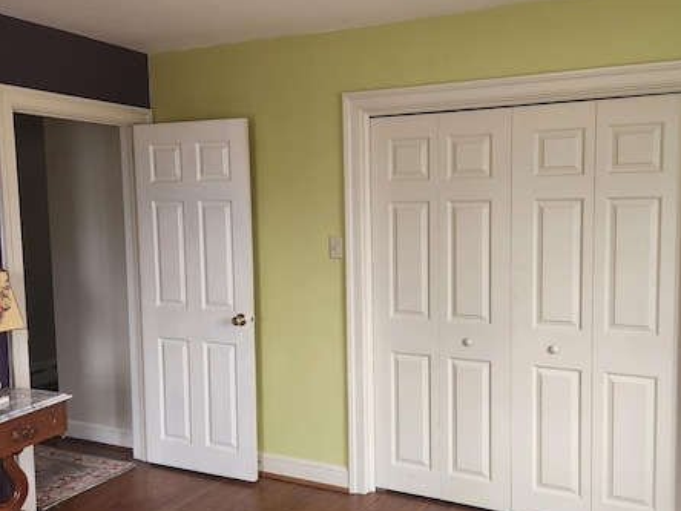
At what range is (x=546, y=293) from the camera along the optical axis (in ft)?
9.63

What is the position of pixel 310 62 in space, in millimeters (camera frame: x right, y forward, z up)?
(-148, 3363, 967)

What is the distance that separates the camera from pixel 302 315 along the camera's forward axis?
3.50 metres

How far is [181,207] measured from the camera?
362 cm

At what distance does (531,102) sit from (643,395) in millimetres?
1345

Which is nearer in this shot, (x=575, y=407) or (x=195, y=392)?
(x=575, y=407)

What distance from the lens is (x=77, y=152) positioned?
423cm

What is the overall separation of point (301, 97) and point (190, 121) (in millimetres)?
640

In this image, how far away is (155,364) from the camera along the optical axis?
380 centimetres

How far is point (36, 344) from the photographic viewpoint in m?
5.32

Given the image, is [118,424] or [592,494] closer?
[592,494]

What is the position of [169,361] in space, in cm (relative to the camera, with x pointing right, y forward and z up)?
(-95, 375, -59)

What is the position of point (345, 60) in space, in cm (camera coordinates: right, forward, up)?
(3, 327, 95)

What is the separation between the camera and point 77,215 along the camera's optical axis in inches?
168

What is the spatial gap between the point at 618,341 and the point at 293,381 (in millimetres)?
1650

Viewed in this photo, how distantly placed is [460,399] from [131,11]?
2.32 m

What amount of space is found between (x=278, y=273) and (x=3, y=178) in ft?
4.43

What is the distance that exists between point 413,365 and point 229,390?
39.9 inches

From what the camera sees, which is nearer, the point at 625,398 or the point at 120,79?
the point at 625,398

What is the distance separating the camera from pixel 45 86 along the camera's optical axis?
326 centimetres

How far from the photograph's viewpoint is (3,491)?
315cm
